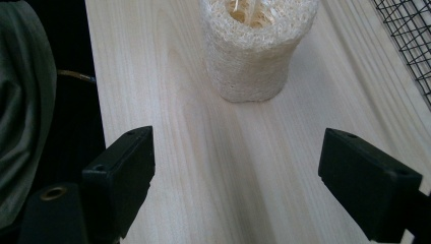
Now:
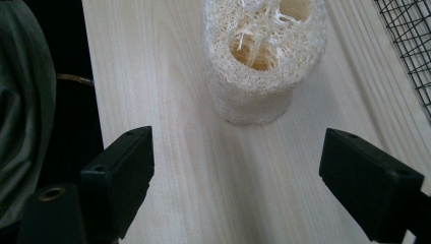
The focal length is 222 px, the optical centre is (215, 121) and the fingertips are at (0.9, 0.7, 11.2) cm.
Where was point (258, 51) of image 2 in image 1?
[253, 14]
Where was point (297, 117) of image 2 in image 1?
[293, 94]
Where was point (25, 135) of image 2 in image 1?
[25, 127]
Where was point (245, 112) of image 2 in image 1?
[242, 83]
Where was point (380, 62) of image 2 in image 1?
[372, 41]
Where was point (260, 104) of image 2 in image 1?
[257, 69]
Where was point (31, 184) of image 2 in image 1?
[28, 175]
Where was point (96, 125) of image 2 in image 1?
[96, 117]
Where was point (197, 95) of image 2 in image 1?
[195, 75]
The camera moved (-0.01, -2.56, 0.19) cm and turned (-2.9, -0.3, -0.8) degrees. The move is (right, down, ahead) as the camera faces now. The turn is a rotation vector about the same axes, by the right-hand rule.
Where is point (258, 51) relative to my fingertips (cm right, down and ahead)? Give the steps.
Same point in image 1: (253, 14)
Lens distortion: small
Corrected for the turn = (253, 14) rotated by (2.9, 0.3, 0.8) degrees = (257, 0)
Shift in y = 0 − 51 = -51 px
Pixels from centre = 0 − 121 = -121 px
Depth = (focal length × move down − pixels from centre × move ahead) ÷ shift = (222 × (-2.56) − (-121) × 0.19) ÷ (-51) = (-568.32 − (-22.99)) ÷ (-51) = -545.33 ÷ (-51) = 10.7 cm
Right of the camera = (x − centre x) × depth ÷ focal length = (258 − 215) × 10.7 ÷ 222 = 2.1 cm
Down from the camera = (y − centre y) × depth ÷ focal length = (51 − 121) × 10.7 ÷ 222 = -3.4 cm
Offset = (right, down, depth) − fingertips = (2.1, -3.4, 10.7) − (0.9, 0.7, 11.2) = (1.2, -4.1, -0.5) cm
Is that point where the fingertips would close? no
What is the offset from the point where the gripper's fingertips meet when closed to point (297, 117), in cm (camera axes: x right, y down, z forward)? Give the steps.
Same point in image 1: (293, 94)
Lens distortion: small
Corrected for the turn = (293, 94) rotated by (2.9, 0.3, 0.8) degrees = (295, 84)
Shift in y = 84 − 117 = -33 px
Pixels from centre = 84 − 121 = -37 px
Depth = (focal length × move down − pixels from centre × move ahead) ÷ shift = (222 × (-2.56) − (-37) × 0.19) ÷ (-33) = (-568.32 − (-7.03)) ÷ (-33) = -561.29 ÷ (-33) = 17.0 cm
Right of the camera = (x − centre x) × depth ÷ focal length = (297 − 215) × 17.0 ÷ 222 = 6.3 cm
Down from the camera = (y − centre y) × depth ÷ focal length = (117 − 121) × 17.0 ÷ 222 = -0.3 cm
Offset = (right, down, depth) − fingertips = (6.3, -0.3, 17.0) − (0.9, 0.7, 11.2) = (5.4, -1.0, 5.8) cm
Is that point where the fingertips would close? no
